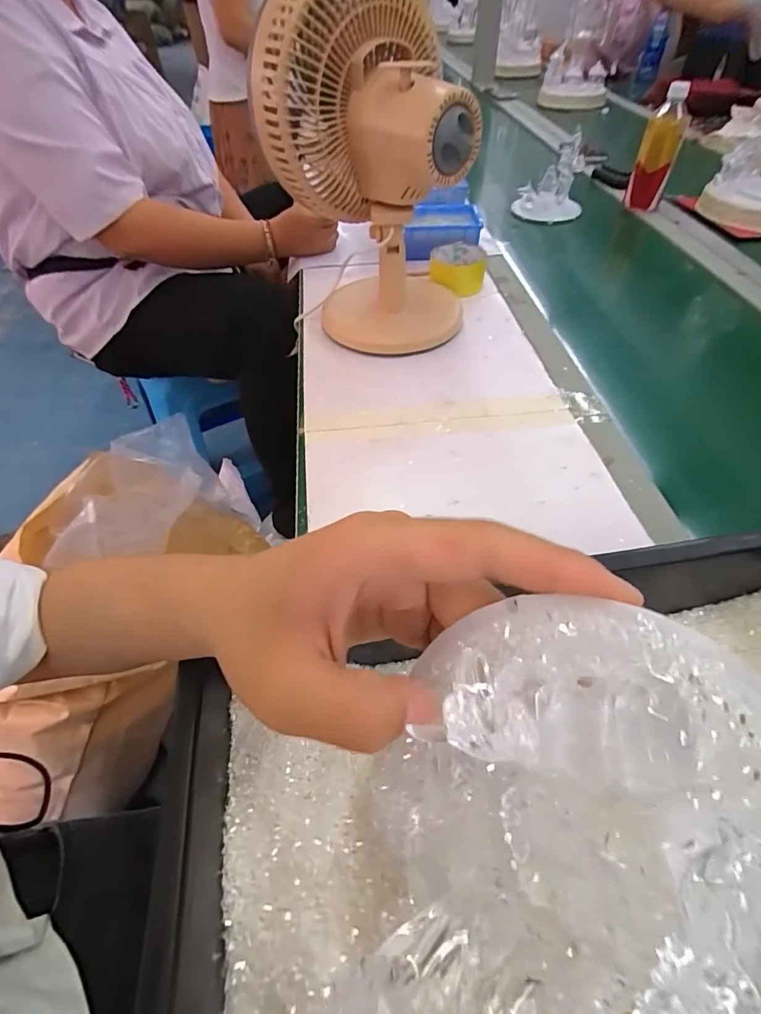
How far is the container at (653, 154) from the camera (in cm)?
86.1
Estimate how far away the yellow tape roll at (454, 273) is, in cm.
72.3
